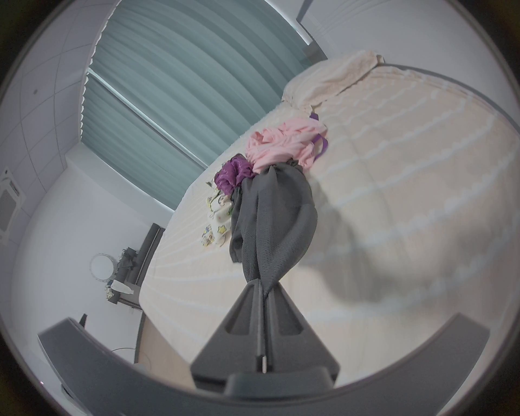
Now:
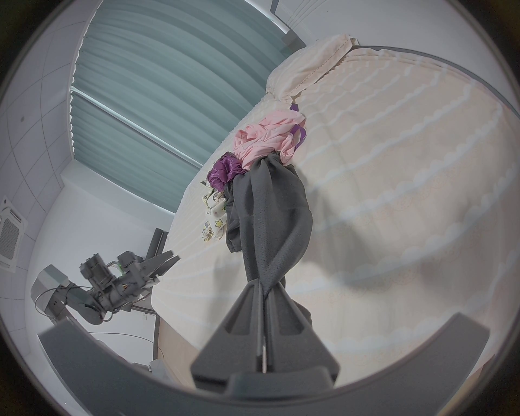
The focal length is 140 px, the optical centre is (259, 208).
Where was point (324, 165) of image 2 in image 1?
[349, 180]
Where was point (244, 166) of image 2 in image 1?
[255, 169]
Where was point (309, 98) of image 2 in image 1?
[330, 109]
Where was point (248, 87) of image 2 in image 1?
[263, 93]
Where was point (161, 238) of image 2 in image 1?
[157, 234]
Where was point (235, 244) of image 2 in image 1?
[239, 254]
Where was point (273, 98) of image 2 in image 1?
[289, 106]
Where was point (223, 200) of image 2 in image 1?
[229, 204]
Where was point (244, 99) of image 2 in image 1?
[259, 105]
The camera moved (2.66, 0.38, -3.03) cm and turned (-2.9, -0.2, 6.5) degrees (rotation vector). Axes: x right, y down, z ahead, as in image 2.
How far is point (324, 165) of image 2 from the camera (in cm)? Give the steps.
Same point in image 1: (349, 180)
Lens distortion: too large to triangulate
Depth ≈ 23.6 cm
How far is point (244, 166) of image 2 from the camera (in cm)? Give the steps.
Same point in image 1: (255, 169)
Lens distortion: small
Corrected for the turn = (255, 169) rotated by (2.9, 0.2, -6.5) degrees = (251, 162)
Disparity in x = 251 − 244 = 7 px, too small to triangulate
Depth ≈ 38.6 cm
